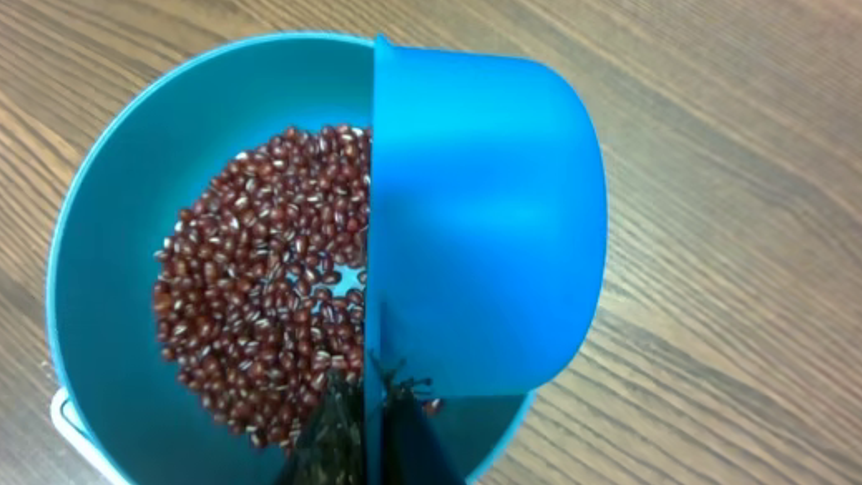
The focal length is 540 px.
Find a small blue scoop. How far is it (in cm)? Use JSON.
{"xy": [489, 231], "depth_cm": 9.8}
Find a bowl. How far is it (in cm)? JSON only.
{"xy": [278, 80], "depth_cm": 20.9}
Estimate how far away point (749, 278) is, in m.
0.27
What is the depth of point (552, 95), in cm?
10.9
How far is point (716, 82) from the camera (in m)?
0.28
